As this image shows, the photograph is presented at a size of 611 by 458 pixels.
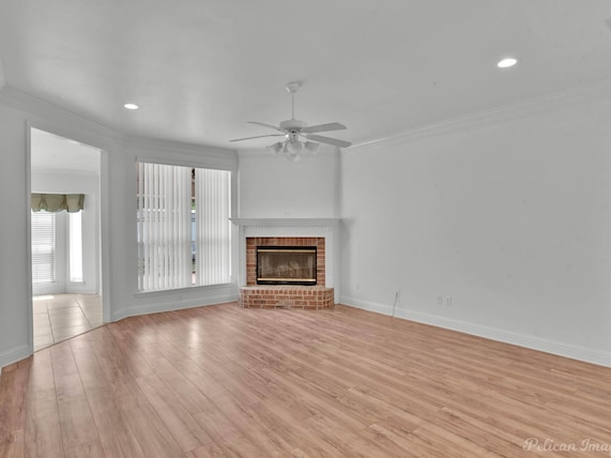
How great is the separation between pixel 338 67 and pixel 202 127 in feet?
8.42

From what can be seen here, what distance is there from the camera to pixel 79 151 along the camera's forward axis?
20.6 ft

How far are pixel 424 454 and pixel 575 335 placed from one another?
2683 millimetres

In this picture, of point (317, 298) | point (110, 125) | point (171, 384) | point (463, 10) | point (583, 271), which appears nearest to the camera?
point (463, 10)

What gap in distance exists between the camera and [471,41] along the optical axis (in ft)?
9.14

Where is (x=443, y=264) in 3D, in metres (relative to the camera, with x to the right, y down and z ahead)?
(1.88, 0.49, 5.07)

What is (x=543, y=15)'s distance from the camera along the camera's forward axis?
246 centimetres

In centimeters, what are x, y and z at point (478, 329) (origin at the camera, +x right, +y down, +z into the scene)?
(217, 125, 466)

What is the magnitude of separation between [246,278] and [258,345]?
98.3 inches

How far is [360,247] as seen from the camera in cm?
625

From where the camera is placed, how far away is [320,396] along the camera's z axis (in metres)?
2.99

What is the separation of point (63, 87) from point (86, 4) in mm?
1670

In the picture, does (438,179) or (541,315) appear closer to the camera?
(541,315)

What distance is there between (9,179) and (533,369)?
5.56 meters

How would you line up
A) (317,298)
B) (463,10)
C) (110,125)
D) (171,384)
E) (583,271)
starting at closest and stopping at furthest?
(463,10) < (171,384) < (583,271) < (110,125) < (317,298)

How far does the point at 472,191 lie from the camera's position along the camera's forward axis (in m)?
4.76

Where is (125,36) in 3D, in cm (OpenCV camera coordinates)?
(-129, -138, 264)

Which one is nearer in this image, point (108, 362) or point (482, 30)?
point (482, 30)

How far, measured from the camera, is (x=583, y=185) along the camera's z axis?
12.6 feet

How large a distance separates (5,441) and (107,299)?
3.11 m

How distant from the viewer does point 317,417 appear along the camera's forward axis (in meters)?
2.65

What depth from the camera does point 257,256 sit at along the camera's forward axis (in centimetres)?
671

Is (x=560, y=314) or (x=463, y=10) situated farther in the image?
(x=560, y=314)
